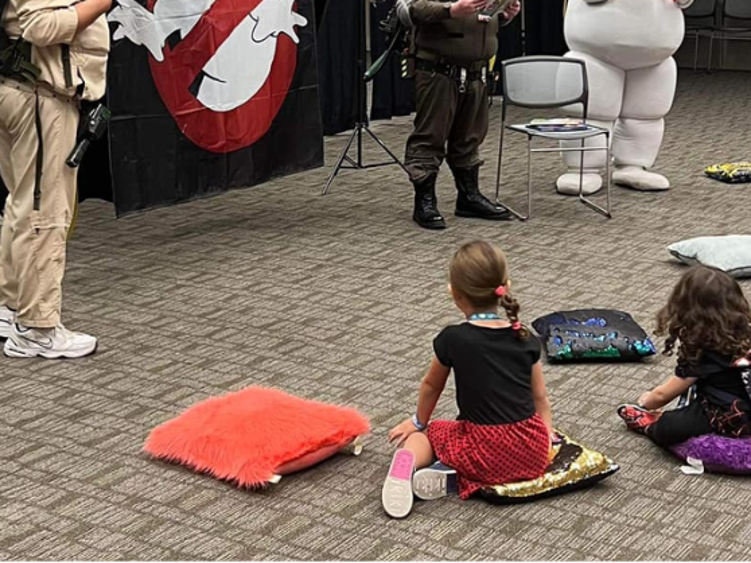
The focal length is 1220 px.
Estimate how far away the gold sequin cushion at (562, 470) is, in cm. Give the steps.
Edges: (478, 495), (614, 461)
Physical span ≈ 34.4 cm
Span in the image = √((614 − 478)² + (495 − 461)²) = 140 px
Distance = focal length × physical span ÷ span in the image = 1220 × 34.4 ÷ 140 = 299.8 cm
